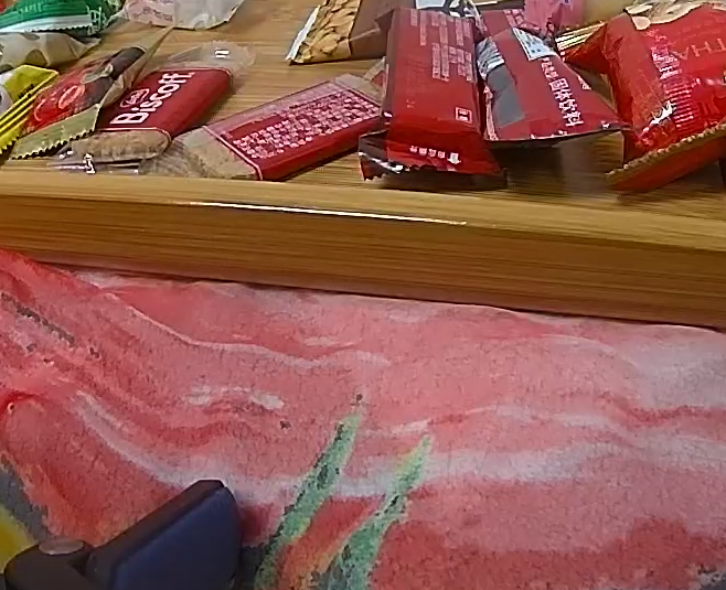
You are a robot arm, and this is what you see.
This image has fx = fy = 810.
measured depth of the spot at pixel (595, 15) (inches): 10.4
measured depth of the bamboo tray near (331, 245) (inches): 7.2
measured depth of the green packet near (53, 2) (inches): 11.9
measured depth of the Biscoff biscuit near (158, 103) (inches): 9.8
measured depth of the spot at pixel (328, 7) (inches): 12.4
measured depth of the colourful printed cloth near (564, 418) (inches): 6.3
